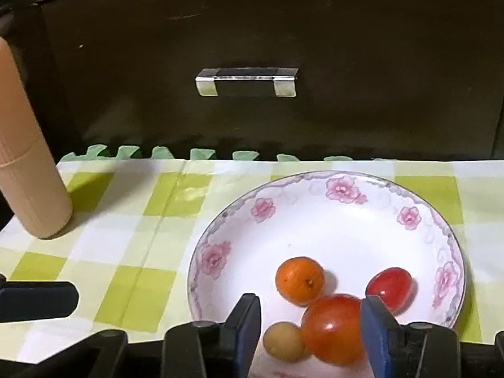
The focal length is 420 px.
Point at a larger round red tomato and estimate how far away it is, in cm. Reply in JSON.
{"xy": [333, 338], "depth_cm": 22.4}
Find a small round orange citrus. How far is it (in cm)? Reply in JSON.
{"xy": [299, 280], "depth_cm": 26.1}
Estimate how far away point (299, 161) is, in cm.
39.1
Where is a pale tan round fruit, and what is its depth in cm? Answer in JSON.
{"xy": [284, 341], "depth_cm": 23.5}
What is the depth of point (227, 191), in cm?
36.9
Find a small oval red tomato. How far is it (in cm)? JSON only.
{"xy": [391, 288], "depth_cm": 25.6}
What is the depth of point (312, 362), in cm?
24.3
